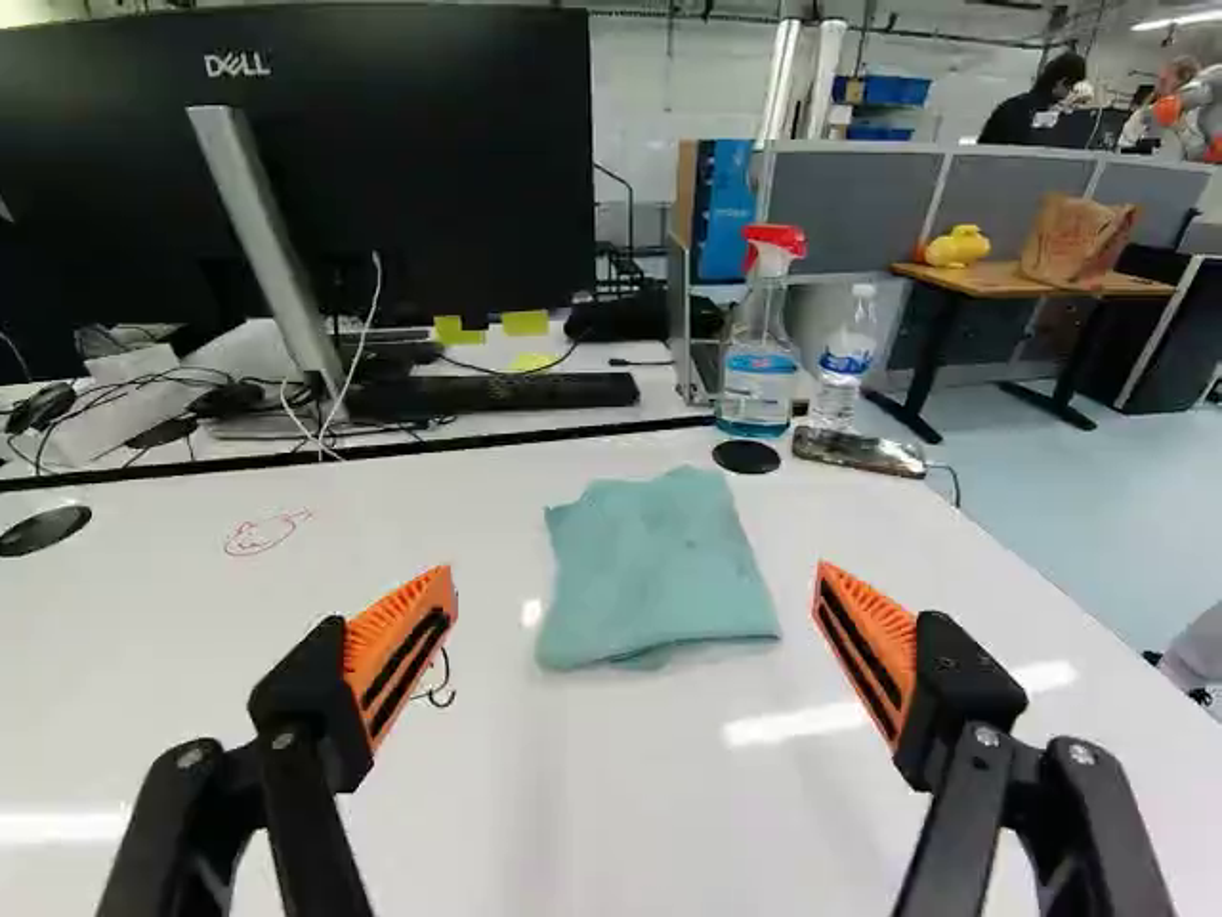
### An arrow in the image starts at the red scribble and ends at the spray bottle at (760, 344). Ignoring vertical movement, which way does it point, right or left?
right

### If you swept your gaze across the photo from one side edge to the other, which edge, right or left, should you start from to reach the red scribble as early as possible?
left

